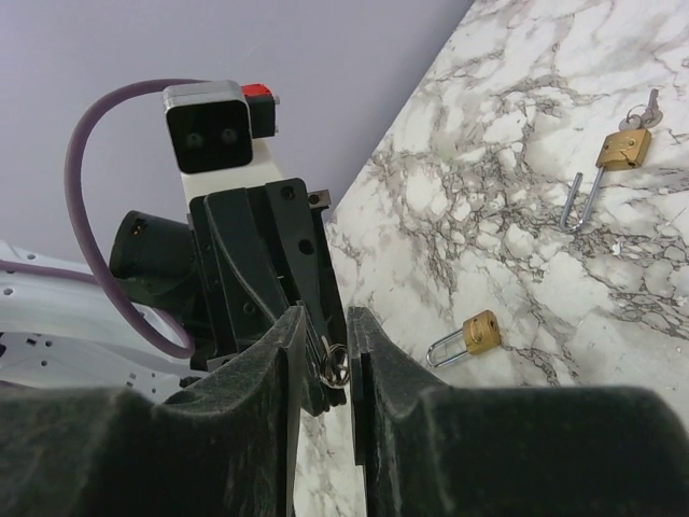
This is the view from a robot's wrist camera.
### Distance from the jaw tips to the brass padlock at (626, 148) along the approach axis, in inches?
6.7

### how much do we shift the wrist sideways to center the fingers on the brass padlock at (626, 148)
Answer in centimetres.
21.0 to the right

